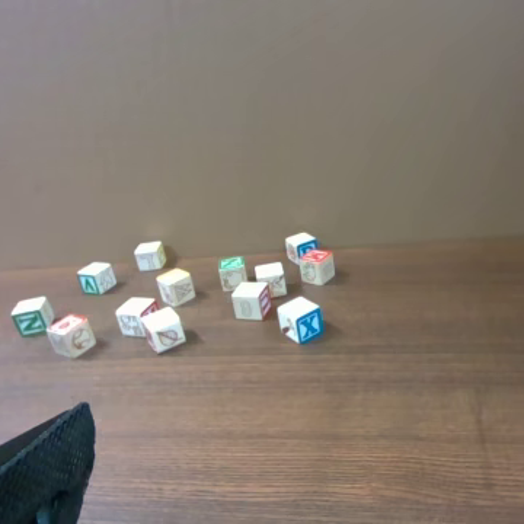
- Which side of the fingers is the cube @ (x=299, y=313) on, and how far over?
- Left: 2.3 centimetres.
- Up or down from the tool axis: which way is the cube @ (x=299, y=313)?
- Down.
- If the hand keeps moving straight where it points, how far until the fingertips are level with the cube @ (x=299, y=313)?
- 31.3 centimetres.
